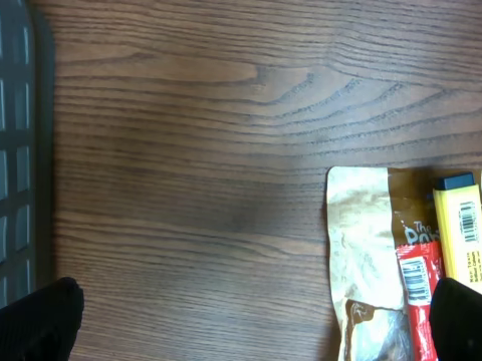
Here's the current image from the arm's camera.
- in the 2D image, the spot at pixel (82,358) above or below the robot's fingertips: Below.
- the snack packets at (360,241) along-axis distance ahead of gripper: 11.9 cm.
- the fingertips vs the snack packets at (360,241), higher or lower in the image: Lower.
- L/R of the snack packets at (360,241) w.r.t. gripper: Right.
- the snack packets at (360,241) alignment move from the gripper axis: Right: 8.0 cm, then down: 6.9 cm.
